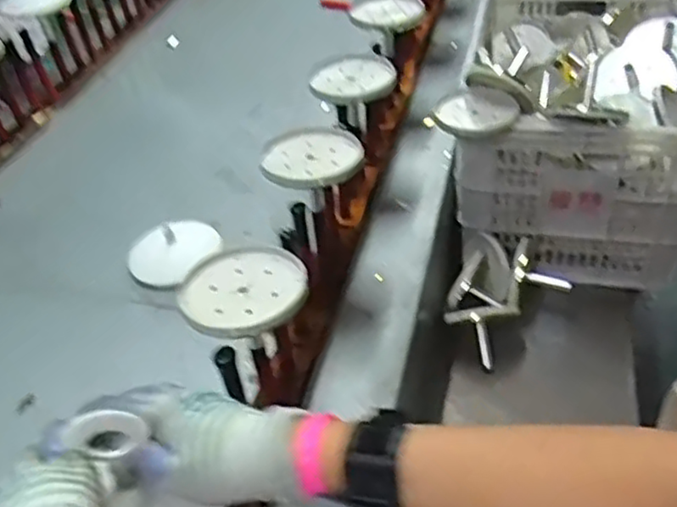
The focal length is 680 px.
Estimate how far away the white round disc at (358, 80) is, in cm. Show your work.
Opposite edges: (308, 84), (396, 74)
True size ≈ 11.8 cm
Size in pixels = √((396 − 308)² + (84 − 74)²) = 89 px
Depth = focal length × true size / size in pixels = 680 × 11.8 / 89 = 90.2 cm
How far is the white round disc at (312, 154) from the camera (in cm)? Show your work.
Opposite edges: (261, 158), (364, 158)
True size ≈ 11.5 cm
Size in pixels = 364 − 261 = 103 px
Depth = focal length × true size / size in pixels = 680 × 11.5 / 103 = 75.9 cm
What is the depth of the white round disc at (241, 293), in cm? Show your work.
Opposite edges: (176, 293), (308, 293)
True size ≈ 11.8 cm
Size in pixels = 308 − 176 = 132 px
Depth = focal length × true size / size in pixels = 680 × 11.8 / 132 = 60.8 cm
